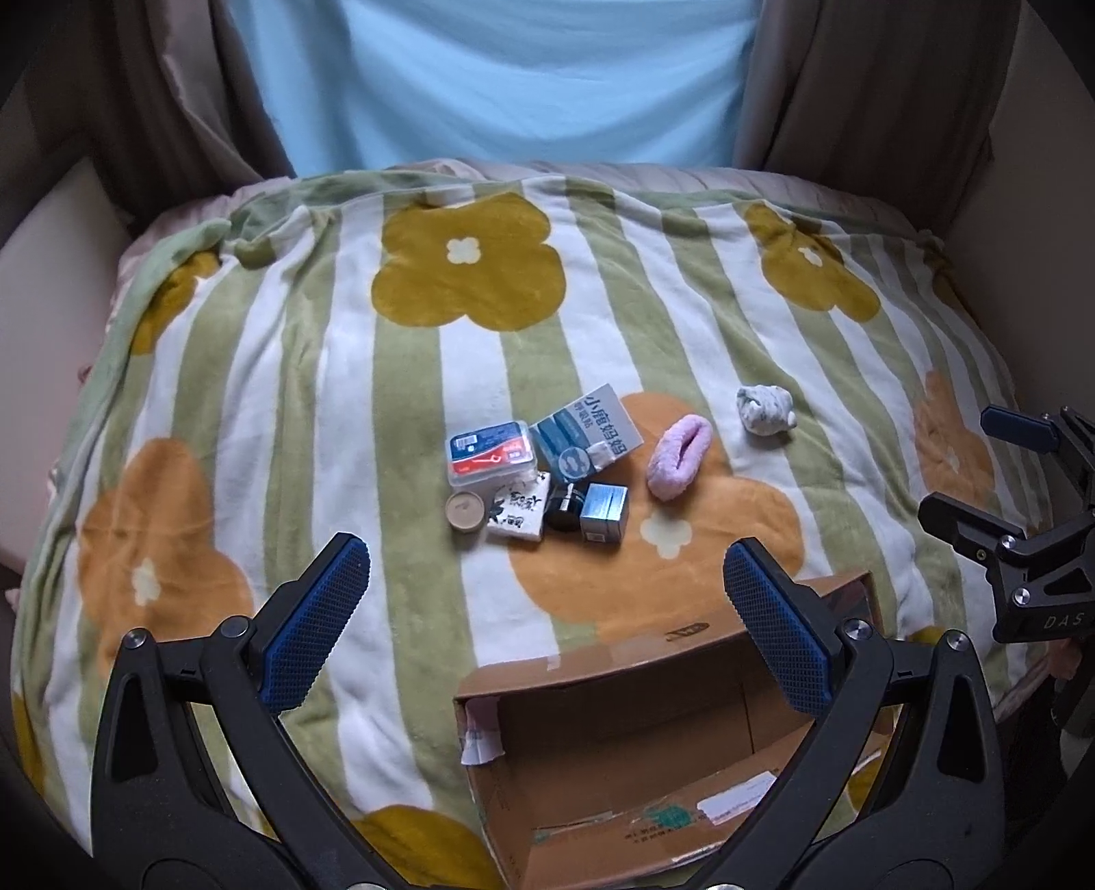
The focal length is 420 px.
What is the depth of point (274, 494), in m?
0.327
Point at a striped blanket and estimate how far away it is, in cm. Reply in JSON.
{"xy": [343, 383], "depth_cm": 40.4}
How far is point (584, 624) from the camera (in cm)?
31.9
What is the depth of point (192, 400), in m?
0.359
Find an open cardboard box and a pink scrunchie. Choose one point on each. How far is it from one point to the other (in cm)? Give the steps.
Open cardboard box: at (686, 711), depth ≈ 28.1 cm
Pink scrunchie: at (678, 456), depth ≈ 37.2 cm
Gap across the image ≈ 21.3 cm
Depth gap = 37.2 − 28.1 = 9.1 cm
Total distance = √(gap across the image² + depth gap²) = √(21.3² + 9.1²) = 23.2 cm
